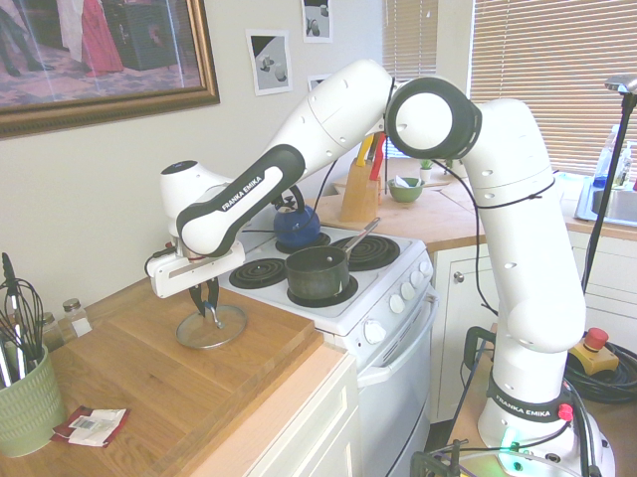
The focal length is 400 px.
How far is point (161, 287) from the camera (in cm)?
79.3
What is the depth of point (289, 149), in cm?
59.8
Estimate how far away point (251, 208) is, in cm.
63.0
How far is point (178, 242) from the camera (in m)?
0.776
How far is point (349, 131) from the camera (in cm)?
59.6
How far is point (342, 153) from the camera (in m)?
0.639
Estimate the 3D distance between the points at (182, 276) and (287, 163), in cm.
36.7
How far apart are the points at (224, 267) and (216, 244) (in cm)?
22.3
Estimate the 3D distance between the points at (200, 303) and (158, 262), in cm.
14.4
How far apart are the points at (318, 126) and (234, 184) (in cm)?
15.6
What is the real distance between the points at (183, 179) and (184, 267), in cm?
19.3
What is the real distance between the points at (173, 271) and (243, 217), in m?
0.255
